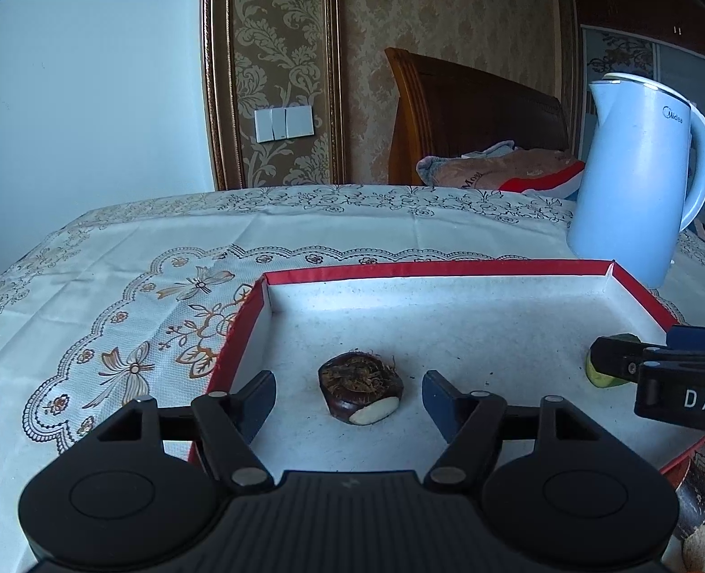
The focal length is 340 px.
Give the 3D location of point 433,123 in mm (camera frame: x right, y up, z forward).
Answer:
(288, 582, 1086)

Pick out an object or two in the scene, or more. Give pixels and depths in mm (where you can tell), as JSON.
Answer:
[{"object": "kettle", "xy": [632, 175]}, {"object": "red-rimmed tray", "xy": [443, 268], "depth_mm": 249}]

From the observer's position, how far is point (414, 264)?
24.7 cm

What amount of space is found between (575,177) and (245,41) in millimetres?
1422

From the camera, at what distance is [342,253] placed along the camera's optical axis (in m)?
0.34

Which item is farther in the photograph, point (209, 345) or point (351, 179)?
point (351, 179)

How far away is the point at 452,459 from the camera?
0.07 metres

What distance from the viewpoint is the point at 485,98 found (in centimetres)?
127.6

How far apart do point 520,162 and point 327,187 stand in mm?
1018

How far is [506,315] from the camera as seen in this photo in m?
0.24

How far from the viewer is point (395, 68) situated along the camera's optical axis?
98.9cm

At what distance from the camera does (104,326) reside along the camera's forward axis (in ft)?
0.79

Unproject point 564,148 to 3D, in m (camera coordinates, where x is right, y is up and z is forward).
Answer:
(1.550, 1.019, 1.977)

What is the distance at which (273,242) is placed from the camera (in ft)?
1.22

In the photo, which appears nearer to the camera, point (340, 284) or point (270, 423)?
point (270, 423)

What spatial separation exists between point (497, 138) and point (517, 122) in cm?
27.6

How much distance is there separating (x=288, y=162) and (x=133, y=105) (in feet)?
1.55

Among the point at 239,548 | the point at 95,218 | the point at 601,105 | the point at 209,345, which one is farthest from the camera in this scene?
the point at 95,218
